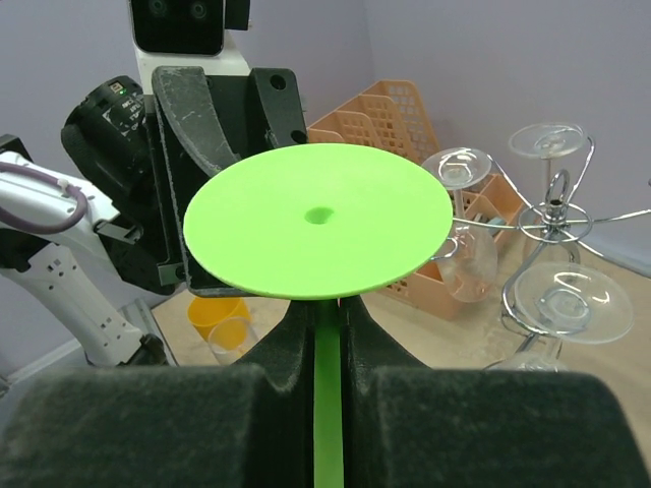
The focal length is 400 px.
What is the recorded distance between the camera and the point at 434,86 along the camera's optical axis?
866 millimetres

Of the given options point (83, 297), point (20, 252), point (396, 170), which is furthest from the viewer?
point (83, 297)

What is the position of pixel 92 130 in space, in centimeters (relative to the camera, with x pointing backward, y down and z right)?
(-23.4, -7.0, -14.2)

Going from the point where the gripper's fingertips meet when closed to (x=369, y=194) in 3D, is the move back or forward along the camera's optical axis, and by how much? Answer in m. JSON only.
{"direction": "back", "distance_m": 0.032}

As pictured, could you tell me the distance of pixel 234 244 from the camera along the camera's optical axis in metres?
0.103

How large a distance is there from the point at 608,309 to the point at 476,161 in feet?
0.627

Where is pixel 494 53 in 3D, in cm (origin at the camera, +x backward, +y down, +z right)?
(-71.5, -35.5, 29.4)

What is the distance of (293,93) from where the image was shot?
0.611ft

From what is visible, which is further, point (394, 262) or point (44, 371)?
point (44, 371)

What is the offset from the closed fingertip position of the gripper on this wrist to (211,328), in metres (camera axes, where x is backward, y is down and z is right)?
(-0.410, 0.096, -0.169)

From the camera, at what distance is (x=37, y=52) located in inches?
24.22

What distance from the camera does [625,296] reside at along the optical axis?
250 millimetres

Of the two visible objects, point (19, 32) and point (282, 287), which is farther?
point (19, 32)

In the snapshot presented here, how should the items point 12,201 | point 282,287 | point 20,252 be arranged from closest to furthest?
point 282,287
point 12,201
point 20,252

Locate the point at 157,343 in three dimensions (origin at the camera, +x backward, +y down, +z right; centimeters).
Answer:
(-61.3, 14.5, -27.0)

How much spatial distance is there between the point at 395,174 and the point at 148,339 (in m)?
0.579

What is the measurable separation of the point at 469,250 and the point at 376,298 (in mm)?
322

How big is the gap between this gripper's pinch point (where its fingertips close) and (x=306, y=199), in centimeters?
4.5

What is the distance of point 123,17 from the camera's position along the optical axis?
661 mm

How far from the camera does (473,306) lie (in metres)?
0.685

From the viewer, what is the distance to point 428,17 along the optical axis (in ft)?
2.580

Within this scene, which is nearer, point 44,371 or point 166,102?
point 166,102

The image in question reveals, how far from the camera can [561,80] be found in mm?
647

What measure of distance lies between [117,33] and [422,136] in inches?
23.84

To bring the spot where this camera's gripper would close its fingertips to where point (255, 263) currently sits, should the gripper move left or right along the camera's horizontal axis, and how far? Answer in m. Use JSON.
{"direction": "left", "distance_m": 0.018}

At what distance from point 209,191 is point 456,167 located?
322 mm

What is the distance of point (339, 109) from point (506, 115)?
32.2cm
